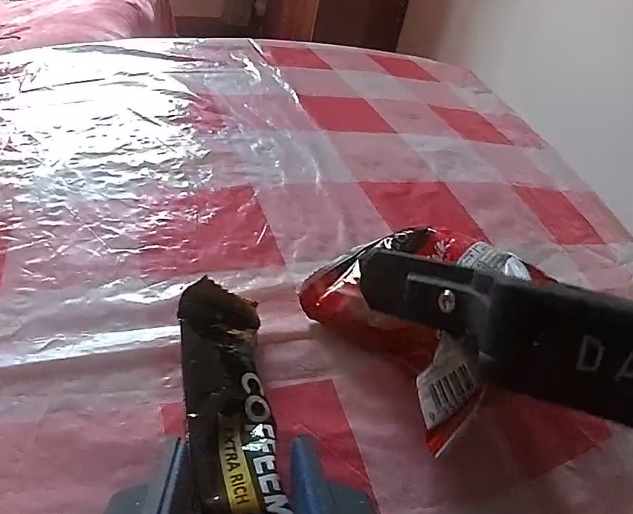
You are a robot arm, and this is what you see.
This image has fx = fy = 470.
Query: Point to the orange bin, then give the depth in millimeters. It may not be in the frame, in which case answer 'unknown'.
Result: unknown
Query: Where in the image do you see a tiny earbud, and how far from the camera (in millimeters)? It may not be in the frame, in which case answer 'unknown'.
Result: unknown
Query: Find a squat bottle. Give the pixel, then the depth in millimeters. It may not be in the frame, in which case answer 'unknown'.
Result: unknown
